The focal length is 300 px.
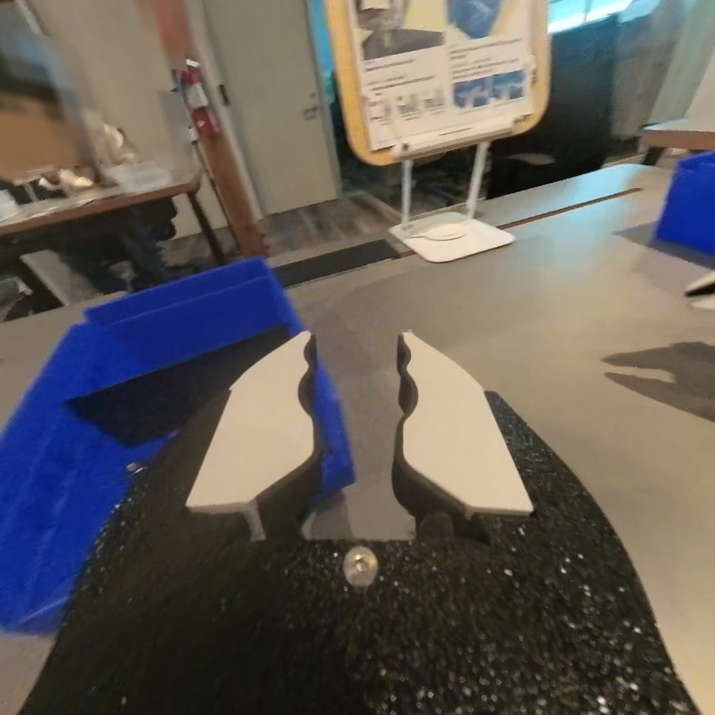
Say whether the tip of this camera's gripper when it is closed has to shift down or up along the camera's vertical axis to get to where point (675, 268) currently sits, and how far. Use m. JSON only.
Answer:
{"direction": "up", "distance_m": 0.109}

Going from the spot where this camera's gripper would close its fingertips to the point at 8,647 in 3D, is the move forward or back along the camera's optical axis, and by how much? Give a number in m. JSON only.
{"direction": "forward", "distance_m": 0.053}

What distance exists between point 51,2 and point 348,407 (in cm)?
409.4

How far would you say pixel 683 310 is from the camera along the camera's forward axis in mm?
338

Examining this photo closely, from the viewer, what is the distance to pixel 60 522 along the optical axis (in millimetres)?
207

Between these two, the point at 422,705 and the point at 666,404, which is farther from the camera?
the point at 666,404

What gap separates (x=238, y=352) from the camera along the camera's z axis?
0.285m

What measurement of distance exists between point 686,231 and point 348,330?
0.505m

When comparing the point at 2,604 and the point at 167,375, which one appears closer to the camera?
the point at 2,604

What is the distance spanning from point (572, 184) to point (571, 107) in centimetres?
68.8

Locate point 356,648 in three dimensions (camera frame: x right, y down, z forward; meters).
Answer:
(0.000, 0.040, 0.041)

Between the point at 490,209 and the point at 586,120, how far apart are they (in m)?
0.901

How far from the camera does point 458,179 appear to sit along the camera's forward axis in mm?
3238

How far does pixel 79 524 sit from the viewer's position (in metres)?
0.220

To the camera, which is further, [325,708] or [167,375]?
[167,375]

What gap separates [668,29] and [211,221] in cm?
471.7

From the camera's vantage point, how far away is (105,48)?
2.470m

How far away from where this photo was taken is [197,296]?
377 mm

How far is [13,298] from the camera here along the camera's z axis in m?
2.726

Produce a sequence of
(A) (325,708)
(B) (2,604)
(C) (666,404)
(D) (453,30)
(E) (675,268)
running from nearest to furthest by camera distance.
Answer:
1. (A) (325,708)
2. (B) (2,604)
3. (C) (666,404)
4. (E) (675,268)
5. (D) (453,30)

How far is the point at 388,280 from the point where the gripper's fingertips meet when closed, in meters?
0.380

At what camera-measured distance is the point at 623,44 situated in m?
2.797

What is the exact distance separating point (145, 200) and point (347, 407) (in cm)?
161.9

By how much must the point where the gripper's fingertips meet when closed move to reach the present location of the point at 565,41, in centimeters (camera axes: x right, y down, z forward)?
(71.4, -107.9, 88.9)

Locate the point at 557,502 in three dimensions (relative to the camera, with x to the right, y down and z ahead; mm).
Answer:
(42, 31, 63)

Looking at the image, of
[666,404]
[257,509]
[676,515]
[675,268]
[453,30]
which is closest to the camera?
[257,509]

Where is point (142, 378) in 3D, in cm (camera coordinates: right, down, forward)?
(-19.0, 1.9, 26.5)
